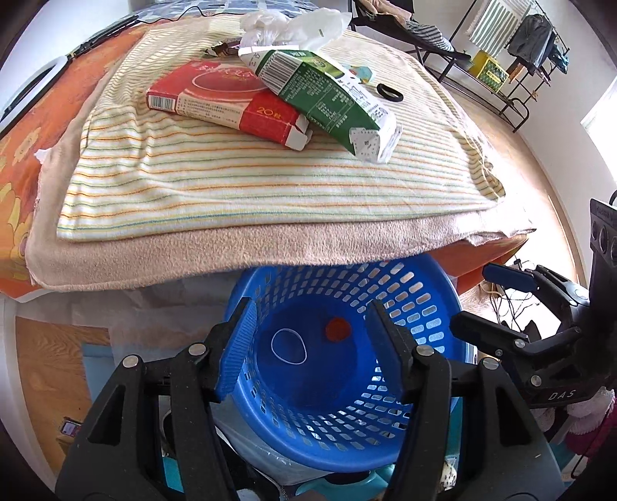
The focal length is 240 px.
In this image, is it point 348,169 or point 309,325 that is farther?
point 309,325

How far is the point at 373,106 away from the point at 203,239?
17.2 cm

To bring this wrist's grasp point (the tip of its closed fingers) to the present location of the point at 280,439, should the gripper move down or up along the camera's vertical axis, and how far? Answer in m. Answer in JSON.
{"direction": "down", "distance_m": 0.113}

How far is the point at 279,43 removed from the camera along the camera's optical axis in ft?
0.59

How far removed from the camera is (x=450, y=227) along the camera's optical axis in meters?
0.19

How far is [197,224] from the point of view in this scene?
0.13 metres

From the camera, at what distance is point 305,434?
0.19m

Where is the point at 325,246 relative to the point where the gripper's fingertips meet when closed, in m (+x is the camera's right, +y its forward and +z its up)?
(0.010, 0.023, 0.033)

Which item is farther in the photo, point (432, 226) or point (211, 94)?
point (432, 226)

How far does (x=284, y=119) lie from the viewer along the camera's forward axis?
0.521ft

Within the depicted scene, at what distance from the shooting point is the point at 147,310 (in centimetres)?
35.1

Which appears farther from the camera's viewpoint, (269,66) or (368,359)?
(368,359)

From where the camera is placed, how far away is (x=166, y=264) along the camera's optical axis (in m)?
0.12

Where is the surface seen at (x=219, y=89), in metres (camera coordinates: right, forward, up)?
(-0.073, 0.154, 0.125)

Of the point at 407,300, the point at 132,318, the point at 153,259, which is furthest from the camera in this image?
the point at 132,318

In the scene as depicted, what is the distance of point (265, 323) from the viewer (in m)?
0.40

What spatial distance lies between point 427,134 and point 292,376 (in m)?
0.43

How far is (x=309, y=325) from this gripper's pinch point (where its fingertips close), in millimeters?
314

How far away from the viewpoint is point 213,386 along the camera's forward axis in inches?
2.40

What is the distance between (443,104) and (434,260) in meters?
0.31

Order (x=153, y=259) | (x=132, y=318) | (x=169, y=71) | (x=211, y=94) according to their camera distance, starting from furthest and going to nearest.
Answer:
1. (x=132, y=318)
2. (x=169, y=71)
3. (x=211, y=94)
4. (x=153, y=259)

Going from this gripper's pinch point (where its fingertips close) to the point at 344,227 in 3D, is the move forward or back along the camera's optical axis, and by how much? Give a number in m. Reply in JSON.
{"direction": "forward", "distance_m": 0.032}

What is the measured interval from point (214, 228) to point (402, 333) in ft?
0.38

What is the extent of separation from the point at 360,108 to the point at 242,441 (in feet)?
1.64

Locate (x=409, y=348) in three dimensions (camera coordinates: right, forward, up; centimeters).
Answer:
(3.7, 7.6, -3.9)

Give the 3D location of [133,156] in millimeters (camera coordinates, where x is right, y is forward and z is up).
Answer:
(-135, 136, 67)

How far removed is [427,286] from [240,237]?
0.23 m
